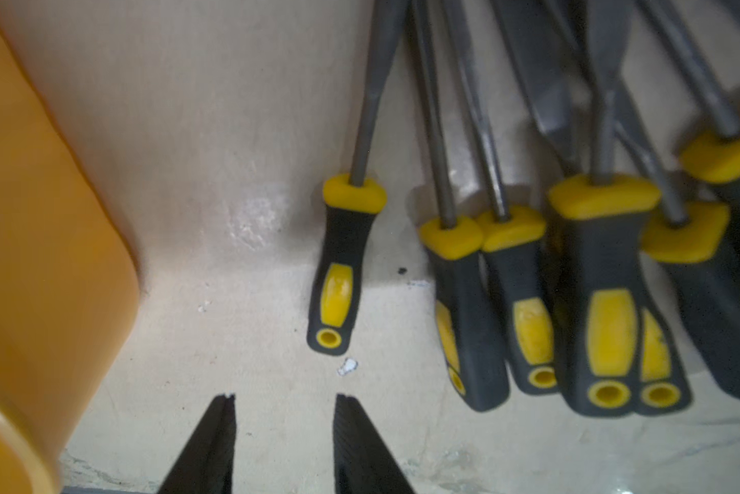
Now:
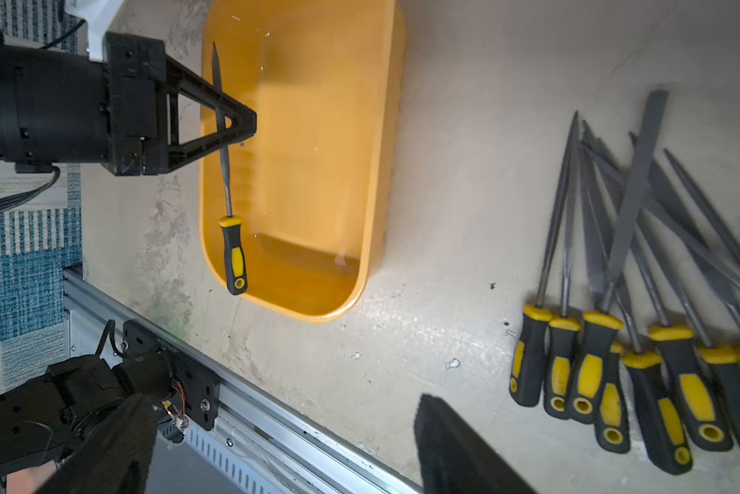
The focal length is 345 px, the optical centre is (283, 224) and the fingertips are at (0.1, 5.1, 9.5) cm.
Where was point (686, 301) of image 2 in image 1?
out of view
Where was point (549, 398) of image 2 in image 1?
[524, 373]
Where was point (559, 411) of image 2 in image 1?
[548, 388]
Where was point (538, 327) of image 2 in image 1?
[466, 269]
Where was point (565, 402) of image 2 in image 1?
[565, 386]
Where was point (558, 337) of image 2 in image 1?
[506, 265]
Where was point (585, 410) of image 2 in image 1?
[617, 400]
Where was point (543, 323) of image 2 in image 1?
[472, 255]
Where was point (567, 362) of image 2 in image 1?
[541, 306]
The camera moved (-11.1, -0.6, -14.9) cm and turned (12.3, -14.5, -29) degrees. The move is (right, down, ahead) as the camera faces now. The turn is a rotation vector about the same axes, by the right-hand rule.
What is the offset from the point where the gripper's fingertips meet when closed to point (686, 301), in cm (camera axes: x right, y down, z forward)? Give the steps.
Match in image 1: out of view, so can't triangulate
Estimated depth ≈ 18.9 cm
Right of the camera ≈ 22.1 cm
Down from the camera ≈ 4.0 cm
Offset = (right, down, depth) − fingertips = (22.1, 4.0, 18.9) − (0.1, 5.1, 9.5) = (22.0, -1.1, 9.4) cm
Would closing now pinch that exact spot? no
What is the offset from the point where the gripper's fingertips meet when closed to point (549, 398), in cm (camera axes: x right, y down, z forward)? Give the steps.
Match in image 1: (524, 373)
Lens distortion: small
With the camera's turn undone = (524, 373) rotated by (-12.3, 14.5, 29) degrees = (565, 702)
Parallax in y = 702 − 398 = 304 px
Pixels from centre = 702 − 224 = 478 px
Depth = (focal length × move down − pixels from centre × move ahead) ÷ parallax = (345 × (-0.6) − 478 × (-14.9)) ÷ 304 = (-207 − (-7122.2)) ÷ 304 = 6915.2 ÷ 304 = 22.7 cm
Right of the camera ≈ 17.5 cm
Down from the camera ≈ 10.7 cm
Offset = (right, down, depth) − fingertips = (17.5, 10.7, 22.7) − (0.1, 5.1, 9.5) = (17.4, 5.6, 13.2) cm
Would closing now pinch that exact spot? no
